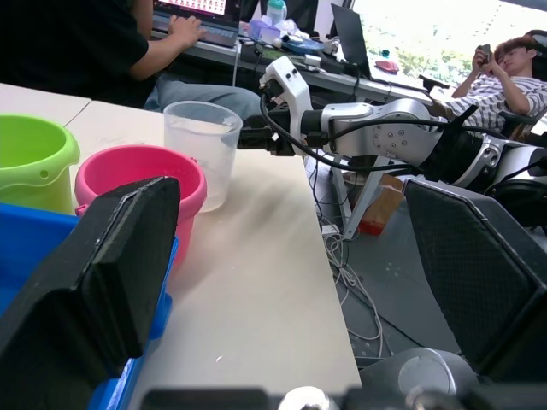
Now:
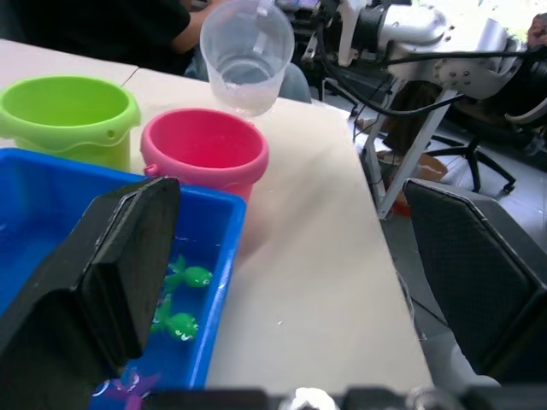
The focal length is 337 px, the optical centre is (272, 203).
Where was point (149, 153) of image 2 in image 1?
[81, 193]
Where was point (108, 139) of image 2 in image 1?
[42, 179]
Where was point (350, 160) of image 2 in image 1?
[301, 187]
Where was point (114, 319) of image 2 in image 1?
on the gripper
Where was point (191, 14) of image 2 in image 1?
[150, 42]
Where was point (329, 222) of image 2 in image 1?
[275, 251]
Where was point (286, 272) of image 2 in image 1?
[228, 304]
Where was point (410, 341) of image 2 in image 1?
[348, 367]
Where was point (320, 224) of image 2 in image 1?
[266, 253]
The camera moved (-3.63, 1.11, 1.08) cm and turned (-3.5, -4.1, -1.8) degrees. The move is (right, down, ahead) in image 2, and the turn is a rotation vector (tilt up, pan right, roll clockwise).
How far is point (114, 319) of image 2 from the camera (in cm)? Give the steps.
In image 1: it moves with the camera, so can't triangulate
Depth by eye ≈ 6.3 cm
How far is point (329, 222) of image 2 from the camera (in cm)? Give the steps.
In image 1: (275, 251)
Lens distortion: small
Without the rotation = (275, 251) rotated by (3.5, 4.1, 1.8) degrees = (298, 231)
Disparity in x = 298 − 329 = -31 px
Pixels from centre = 298 − 272 = 26 px
Depth = (focal length × move right − pixels from centre × move ahead) / disparity = (337 × (-3.63) − 26 × 1.08) / (-31) = (-1223.31 − 28.08) / (-31) = -1251.39 / (-31) = 40.4 cm
